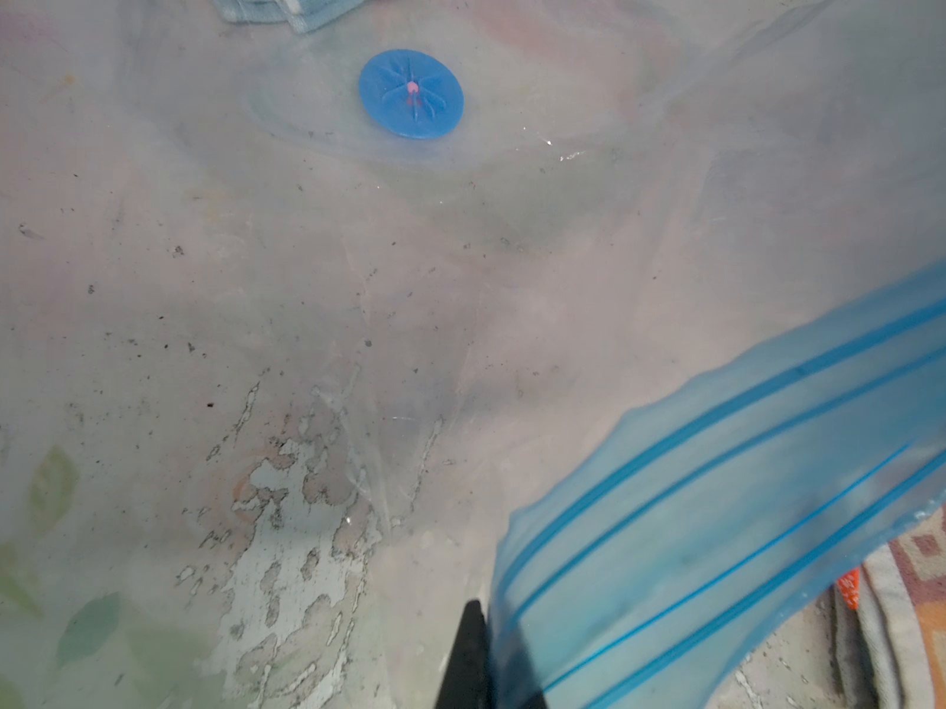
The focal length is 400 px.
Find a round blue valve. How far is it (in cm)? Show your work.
Position in the image: (412, 94)
Opposite edges: (362, 70), (460, 118)
Span in the image = √((460 − 362)² + (118 − 70)²) = 109 px
Physical span ≈ 5.5 cm
Depth = focal length × physical span ÷ span in the image = 400 × 5.5 ÷ 109 = 20.2 cm
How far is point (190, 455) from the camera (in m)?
0.167
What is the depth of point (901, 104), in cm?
29.0
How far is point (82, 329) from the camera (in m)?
0.166
